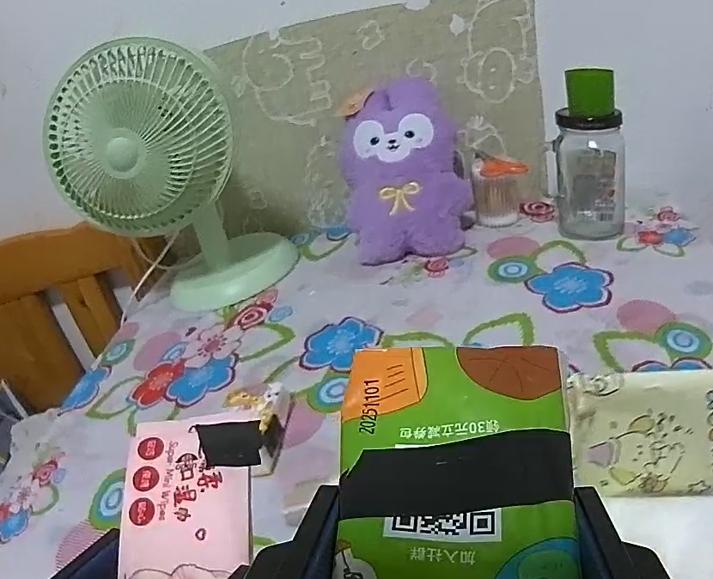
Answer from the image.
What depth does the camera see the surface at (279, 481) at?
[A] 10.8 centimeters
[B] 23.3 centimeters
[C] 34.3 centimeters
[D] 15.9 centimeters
C
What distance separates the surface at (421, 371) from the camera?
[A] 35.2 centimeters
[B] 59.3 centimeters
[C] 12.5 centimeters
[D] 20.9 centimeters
C
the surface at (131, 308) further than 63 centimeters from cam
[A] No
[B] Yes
B
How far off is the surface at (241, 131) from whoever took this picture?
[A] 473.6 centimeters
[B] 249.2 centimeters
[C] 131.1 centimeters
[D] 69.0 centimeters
D
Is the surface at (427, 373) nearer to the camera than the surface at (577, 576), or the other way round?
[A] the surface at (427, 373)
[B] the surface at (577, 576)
B
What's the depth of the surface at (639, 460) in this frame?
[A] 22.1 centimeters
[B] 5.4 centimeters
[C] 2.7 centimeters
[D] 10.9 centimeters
A
